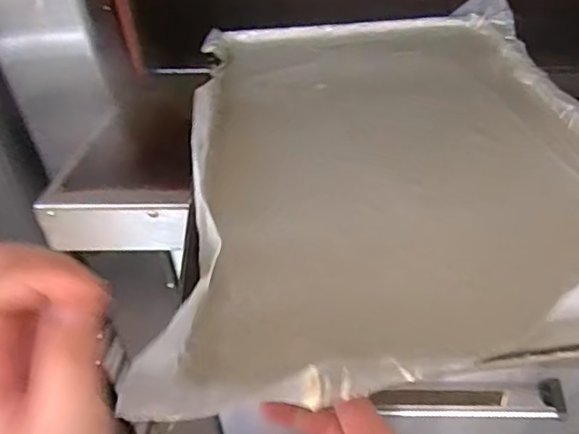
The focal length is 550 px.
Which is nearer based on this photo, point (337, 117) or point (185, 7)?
point (337, 117)

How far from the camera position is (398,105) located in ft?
2.136

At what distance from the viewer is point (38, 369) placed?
0.268 m

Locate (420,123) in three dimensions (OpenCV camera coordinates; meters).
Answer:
(0.150, -0.105, 0.611)

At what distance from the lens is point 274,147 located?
0.585m

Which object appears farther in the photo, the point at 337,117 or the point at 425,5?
the point at 425,5

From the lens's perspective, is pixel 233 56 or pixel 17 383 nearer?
pixel 17 383

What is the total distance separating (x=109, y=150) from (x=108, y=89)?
6.40 inches

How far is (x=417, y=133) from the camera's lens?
595 millimetres

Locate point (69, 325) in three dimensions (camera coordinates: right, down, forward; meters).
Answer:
(-0.100, 0.050, 0.270)

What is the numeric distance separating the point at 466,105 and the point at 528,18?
57.1 centimetres

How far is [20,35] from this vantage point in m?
0.726

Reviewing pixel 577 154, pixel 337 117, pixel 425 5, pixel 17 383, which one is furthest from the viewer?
pixel 425 5

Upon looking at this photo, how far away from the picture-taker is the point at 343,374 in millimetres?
338

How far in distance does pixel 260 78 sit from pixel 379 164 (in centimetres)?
23.6

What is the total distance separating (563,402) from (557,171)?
2.377 ft

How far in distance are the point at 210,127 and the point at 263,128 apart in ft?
0.185

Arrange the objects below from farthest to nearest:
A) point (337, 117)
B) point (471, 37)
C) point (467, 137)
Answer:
point (471, 37) → point (337, 117) → point (467, 137)

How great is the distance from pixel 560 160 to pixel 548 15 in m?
0.675

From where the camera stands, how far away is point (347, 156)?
568 millimetres

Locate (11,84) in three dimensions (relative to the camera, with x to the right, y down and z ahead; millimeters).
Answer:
(-354, -171, 762)

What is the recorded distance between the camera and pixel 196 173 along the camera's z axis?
0.521 m

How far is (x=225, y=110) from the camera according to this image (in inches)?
25.57
